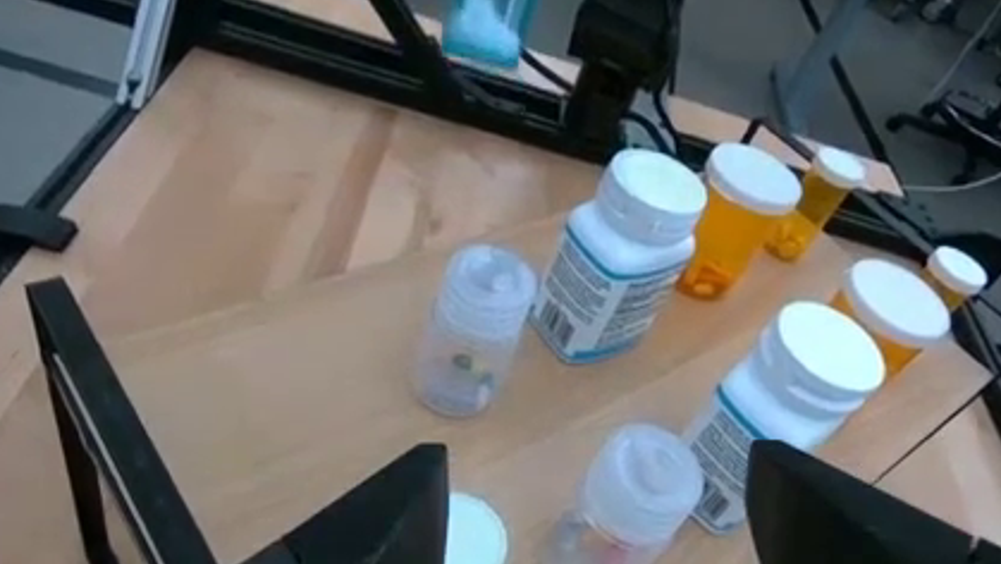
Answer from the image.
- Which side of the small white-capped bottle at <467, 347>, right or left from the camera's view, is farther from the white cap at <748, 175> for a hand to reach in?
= left
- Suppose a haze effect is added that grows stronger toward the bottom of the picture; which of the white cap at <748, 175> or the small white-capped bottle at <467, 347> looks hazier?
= the small white-capped bottle
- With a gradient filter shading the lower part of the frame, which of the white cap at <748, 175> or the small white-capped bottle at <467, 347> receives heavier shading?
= the small white-capped bottle
